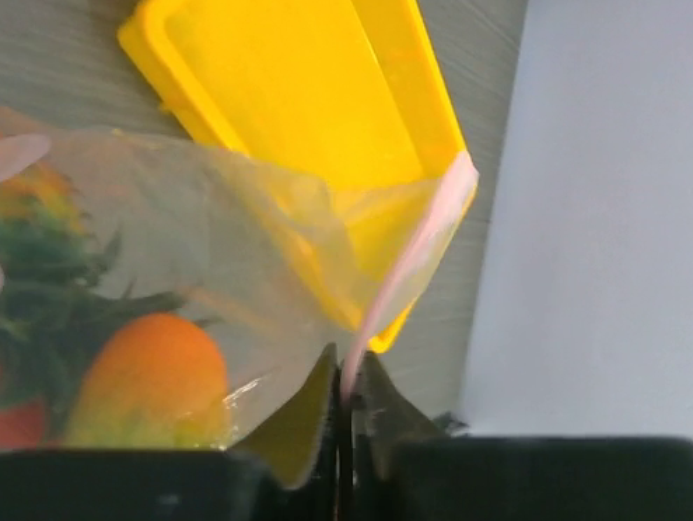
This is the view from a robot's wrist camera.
For the spot at pixel (x=27, y=31) and the spot at pixel (x=620, y=353), whose distance to the camera is larger? Use a full sentence. As for the spot at pixel (x=27, y=31) and the spot at pixel (x=620, y=353), the farther away is the spot at pixel (x=620, y=353).
For the spot at pixel (x=543, y=420) and the spot at pixel (x=433, y=14), whose distance to the camera is larger? Use a full sentence. As for the spot at pixel (x=543, y=420) and the spot at pixel (x=433, y=14), the farther away is the spot at pixel (x=543, y=420).
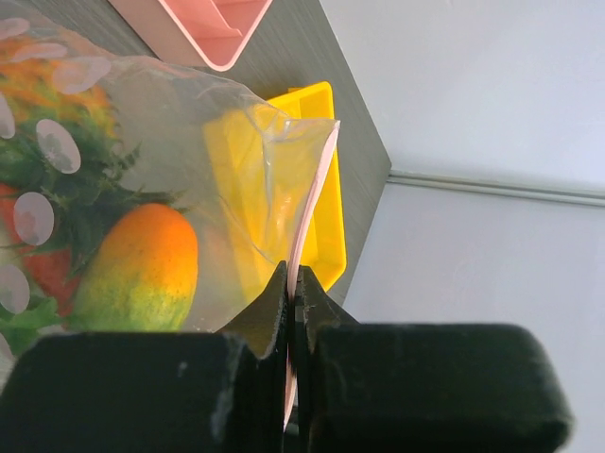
For the spot at pixel (x=248, y=81) and the spot at pixel (x=537, y=95), whose distance to the camera is larger? Use a full sentence. As for the spot at pixel (x=248, y=81) and the spot at pixel (x=537, y=95), the farther away is the spot at pixel (x=537, y=95).
For the spot at pixel (x=494, y=225) and the spot at pixel (x=481, y=127), whose distance to the camera is larger? Use a full sentence. As for the spot at pixel (x=494, y=225) and the spot at pixel (x=481, y=127), the farther away is the spot at pixel (x=494, y=225).
